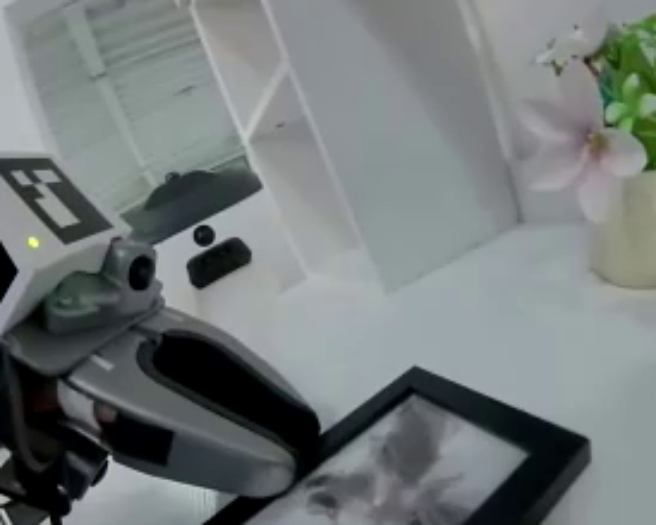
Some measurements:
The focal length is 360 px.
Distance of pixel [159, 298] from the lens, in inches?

Around 8.3 in

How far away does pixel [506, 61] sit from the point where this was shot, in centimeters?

Around 41.1 cm

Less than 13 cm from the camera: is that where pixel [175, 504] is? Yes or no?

No

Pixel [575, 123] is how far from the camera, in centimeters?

Around 14.6 cm

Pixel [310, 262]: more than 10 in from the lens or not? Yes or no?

Yes

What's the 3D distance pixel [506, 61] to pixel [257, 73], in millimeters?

Around 379 mm

